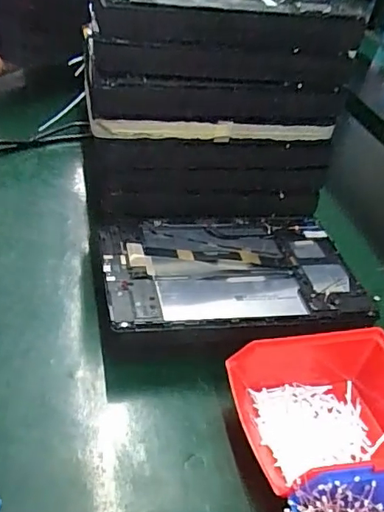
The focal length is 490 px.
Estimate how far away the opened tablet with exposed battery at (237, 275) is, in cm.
47.6
